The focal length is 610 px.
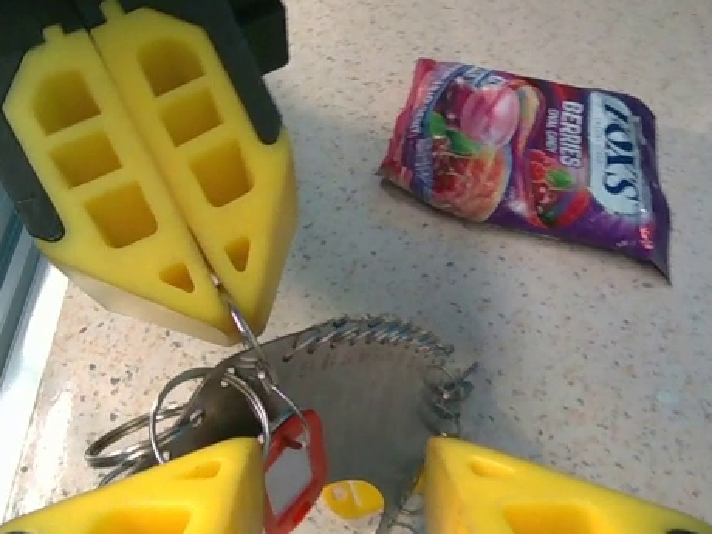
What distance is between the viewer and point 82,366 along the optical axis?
0.265 metres

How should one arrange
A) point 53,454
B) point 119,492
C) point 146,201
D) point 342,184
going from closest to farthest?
1. point 119,492
2. point 146,201
3. point 53,454
4. point 342,184

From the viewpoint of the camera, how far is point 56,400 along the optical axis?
254 mm

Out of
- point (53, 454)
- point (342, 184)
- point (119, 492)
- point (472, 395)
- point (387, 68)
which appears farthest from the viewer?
point (387, 68)

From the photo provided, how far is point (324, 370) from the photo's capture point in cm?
13.8

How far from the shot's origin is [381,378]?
0.512 feet

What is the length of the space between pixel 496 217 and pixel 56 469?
23.7 centimetres

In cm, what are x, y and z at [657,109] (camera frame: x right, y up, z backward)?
(20.6, 10.9, -41.6)

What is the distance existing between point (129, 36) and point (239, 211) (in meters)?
0.038

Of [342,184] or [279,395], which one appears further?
[342,184]

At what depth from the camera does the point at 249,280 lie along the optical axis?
112 millimetres

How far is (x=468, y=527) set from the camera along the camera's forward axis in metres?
0.067

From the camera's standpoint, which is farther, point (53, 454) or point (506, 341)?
point (506, 341)

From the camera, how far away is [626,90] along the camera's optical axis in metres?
0.426

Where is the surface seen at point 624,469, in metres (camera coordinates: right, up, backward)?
(0.114, -0.086, -0.263)

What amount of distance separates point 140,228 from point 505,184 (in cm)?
24.2

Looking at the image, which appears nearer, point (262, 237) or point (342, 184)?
point (262, 237)

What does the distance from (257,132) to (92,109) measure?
0.104ft

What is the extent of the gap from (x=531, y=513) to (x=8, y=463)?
236mm

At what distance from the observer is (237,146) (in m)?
0.113

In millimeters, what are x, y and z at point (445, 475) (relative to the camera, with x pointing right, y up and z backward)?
(11, -27, -80)

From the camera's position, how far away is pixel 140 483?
0.250 feet

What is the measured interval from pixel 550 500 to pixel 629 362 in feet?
0.807
